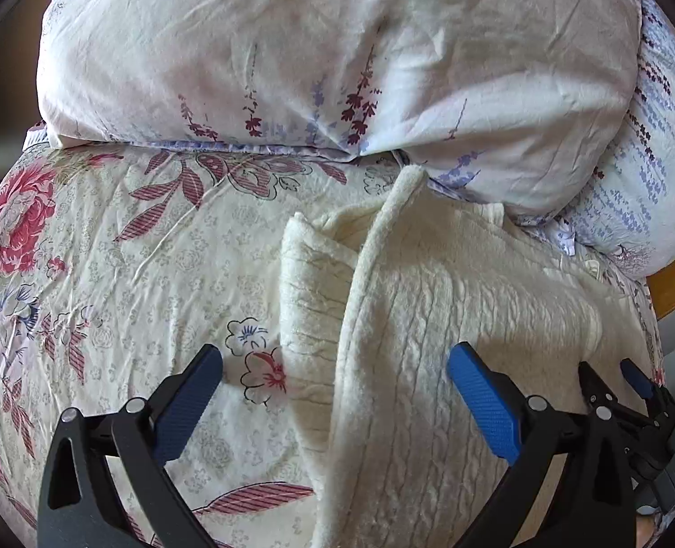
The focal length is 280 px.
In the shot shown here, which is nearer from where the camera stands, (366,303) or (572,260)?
(366,303)

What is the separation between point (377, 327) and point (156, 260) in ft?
0.374

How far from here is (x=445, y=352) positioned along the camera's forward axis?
110 millimetres

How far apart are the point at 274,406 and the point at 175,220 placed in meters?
0.111

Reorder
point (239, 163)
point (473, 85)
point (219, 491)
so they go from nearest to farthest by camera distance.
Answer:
point (219, 491), point (473, 85), point (239, 163)

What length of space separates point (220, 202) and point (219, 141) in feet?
0.158

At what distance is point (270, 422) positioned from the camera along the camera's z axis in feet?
0.332

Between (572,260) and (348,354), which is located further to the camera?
(572,260)

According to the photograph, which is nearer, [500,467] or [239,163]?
[500,467]

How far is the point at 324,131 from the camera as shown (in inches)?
5.87

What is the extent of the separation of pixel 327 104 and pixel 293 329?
11.7 cm

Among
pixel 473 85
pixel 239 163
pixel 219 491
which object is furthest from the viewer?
pixel 239 163

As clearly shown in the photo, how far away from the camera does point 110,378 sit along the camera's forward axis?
3.48 inches

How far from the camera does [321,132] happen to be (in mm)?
152

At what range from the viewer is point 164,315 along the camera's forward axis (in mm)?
111

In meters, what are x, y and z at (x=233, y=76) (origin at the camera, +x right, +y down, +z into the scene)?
(-0.053, -0.100, 0.107)

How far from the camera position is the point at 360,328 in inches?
4.12

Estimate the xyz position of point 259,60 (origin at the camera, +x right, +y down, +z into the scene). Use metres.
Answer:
(-0.038, -0.104, 0.101)

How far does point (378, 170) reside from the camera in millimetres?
187

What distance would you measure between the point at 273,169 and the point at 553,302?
0.207 m

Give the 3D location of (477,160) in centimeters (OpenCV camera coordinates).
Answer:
(9.4, -7.6, 15.7)

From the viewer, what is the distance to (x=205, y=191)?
146mm

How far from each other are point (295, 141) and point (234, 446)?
0.172 m
